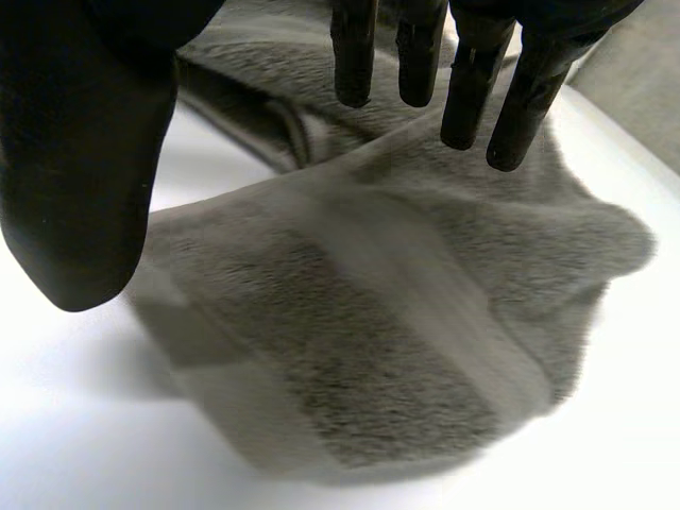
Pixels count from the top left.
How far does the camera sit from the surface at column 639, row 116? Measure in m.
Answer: 0.773m
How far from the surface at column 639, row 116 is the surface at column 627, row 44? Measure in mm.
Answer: 156mm
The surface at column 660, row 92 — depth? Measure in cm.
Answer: 74.6cm
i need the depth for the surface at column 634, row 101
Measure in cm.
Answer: 78.4cm
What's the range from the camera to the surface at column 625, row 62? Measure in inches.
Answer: 31.8in
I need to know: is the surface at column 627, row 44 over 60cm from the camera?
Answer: Yes
